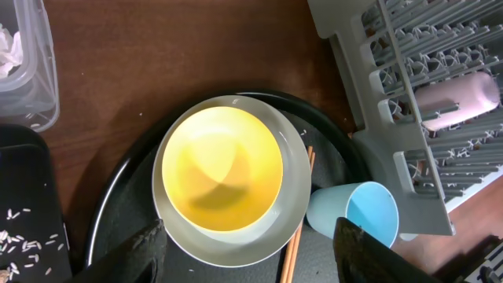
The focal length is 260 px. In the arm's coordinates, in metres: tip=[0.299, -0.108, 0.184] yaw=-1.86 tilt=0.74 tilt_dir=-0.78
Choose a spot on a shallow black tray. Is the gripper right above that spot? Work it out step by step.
Shallow black tray: at (124, 215)
Going straight down, the gripper lands at: (182, 205)
Gap right in the image ~ -0.050 m
Gap up in the image ~ -0.011 m
Image right, in the arm's axes = (cos(yaw), sin(yaw)) = (cos(-1.86), sin(-1.86)) = (-0.285, -0.958)
Image up, in the arm's axes = (-sin(yaw), cos(yaw)) = (0.958, -0.285)
Move = gap right * image right + gap up * image up = -0.050 * (-0.285, -0.958) + (-0.011) * (0.958, -0.285) = (0.004, 0.051) m
Target = tip + move = (0.299, -0.108) + (0.004, 0.051) = (0.303, -0.057) m
Length of the move = sqrt(0.004**2 + 0.051**2) = 0.051 m
Lined up (within 0.02 m)? 0.051 >= 0.02, so no
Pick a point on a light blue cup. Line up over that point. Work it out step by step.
Light blue cup: at (360, 201)
Going straight down, the gripper lands at: (182, 205)
Gap right in the image ~ 0.211 m
Gap up in the image ~ 0.002 m
Image right, in the arm's axes = (cos(yaw), sin(yaw)) = (cos(-1.86), sin(-1.86)) = (-0.285, -0.958)
Image up, in the arm's axes = (-sin(yaw), cos(yaw)) = (0.958, -0.285)
Move = gap right * image right + gap up * image up = 0.211 * (-0.285, -0.958) + 0.002 * (0.958, -0.285) = (-0.058, -0.203) m
Target = tip + move = (0.299, -0.108) + (-0.058, -0.203) = (0.241, -0.311) m
Length of the move = sqrt((-0.058)**2 + (-0.203)**2) = 0.211 m
Lined up already (within 0.02 m)? 0.211 >= 0.02, so no
